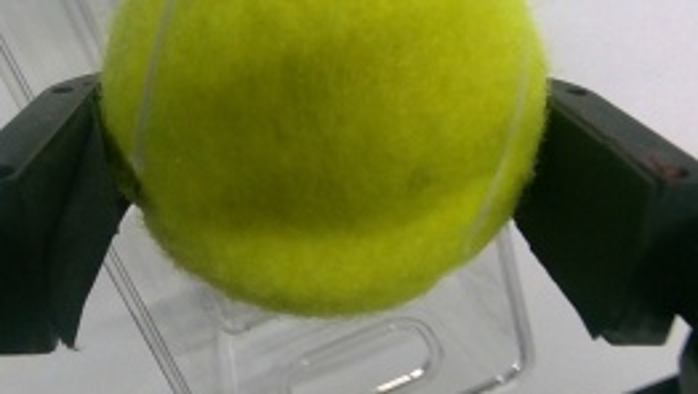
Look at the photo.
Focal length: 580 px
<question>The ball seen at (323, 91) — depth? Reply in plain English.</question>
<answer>Depth: 8.1 cm.</answer>
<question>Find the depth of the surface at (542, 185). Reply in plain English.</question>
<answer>The depth is 10.5 cm.</answer>
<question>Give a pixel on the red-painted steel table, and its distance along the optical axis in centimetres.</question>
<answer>This image doesn't seem to have a red-painted steel table in it.</answer>
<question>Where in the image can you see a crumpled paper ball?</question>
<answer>I don't see any crumpled paper ball in this image.</answer>
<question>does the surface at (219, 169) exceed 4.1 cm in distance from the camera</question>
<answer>Yes.</answer>
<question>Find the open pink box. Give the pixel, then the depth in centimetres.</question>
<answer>I can't find the open pink box in this picture.</answer>
